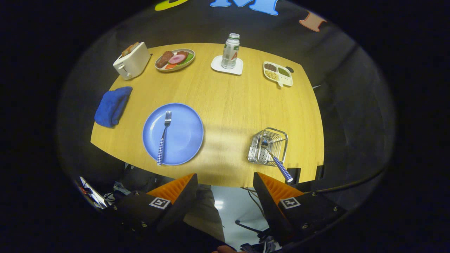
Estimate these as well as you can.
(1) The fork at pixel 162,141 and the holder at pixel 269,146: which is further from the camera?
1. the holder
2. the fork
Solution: 1
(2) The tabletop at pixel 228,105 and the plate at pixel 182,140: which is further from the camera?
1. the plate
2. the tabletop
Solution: 2
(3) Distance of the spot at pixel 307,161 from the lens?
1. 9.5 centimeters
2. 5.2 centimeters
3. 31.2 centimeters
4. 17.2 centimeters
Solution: 4
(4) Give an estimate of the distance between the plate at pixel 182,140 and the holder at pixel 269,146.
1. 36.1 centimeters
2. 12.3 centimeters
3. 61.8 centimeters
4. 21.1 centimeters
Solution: 2
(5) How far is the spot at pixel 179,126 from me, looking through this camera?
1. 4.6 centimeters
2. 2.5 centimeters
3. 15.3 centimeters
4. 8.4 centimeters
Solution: 3
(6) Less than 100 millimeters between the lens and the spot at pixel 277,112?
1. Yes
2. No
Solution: 2
